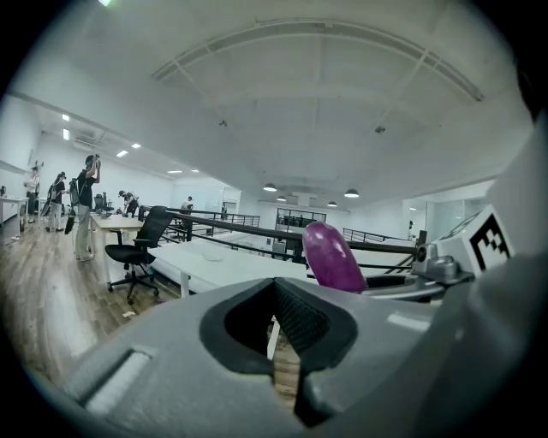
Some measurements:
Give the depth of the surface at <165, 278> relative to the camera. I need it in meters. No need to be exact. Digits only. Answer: 1.49
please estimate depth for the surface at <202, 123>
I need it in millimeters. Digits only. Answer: 2608
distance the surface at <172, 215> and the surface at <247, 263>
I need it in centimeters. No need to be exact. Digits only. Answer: 141
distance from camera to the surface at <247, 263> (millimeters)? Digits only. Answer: 1007
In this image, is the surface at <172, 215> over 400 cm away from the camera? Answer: No
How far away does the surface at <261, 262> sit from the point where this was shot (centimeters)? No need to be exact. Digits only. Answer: 108
